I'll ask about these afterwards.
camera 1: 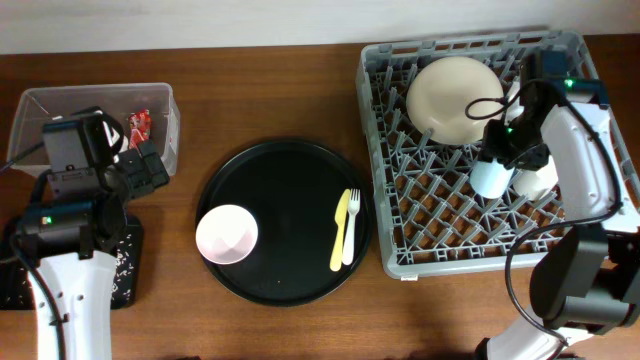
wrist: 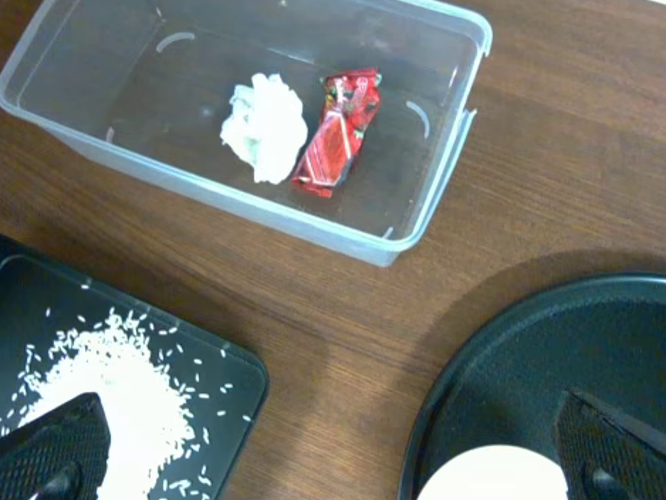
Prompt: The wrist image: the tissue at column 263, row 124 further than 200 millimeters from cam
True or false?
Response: True

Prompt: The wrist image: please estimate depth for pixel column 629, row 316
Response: 356 millimeters

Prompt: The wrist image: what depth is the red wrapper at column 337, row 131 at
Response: 372 millimeters

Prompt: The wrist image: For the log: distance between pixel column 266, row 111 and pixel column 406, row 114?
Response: 128 millimeters

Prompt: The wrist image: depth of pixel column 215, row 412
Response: 348 millimeters

